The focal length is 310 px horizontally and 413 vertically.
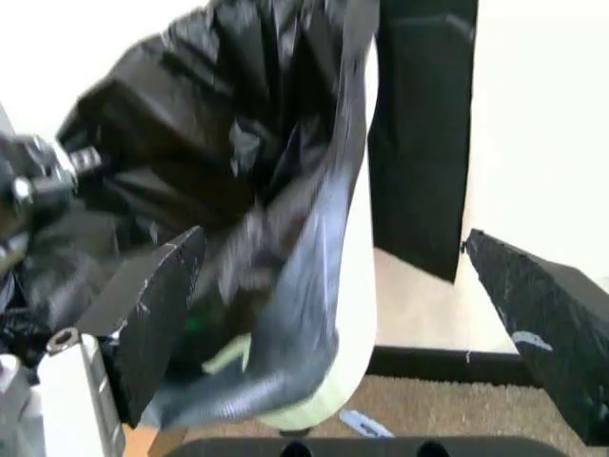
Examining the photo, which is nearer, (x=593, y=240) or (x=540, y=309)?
(x=540, y=309)

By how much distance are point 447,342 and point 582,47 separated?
0.34m

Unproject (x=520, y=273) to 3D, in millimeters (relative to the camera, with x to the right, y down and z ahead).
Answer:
(67, 10, 93)

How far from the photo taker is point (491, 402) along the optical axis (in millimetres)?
478

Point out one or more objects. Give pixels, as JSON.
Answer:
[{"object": "bag", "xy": [219, 142]}]

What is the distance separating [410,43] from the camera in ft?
1.06

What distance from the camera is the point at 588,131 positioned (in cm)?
35.0

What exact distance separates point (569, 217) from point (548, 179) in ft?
0.17

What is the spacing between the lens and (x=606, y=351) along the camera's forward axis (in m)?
0.07

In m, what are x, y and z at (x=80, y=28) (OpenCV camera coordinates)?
(-0.330, -0.227, 0.457)

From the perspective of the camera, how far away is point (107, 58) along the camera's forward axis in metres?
0.47

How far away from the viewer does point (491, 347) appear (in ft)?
1.60

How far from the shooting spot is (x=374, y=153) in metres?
0.38

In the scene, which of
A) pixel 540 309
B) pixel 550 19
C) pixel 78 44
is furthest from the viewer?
pixel 78 44

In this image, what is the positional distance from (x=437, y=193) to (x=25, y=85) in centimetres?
66.7

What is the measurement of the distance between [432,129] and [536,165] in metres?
0.15

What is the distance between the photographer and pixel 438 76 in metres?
0.32
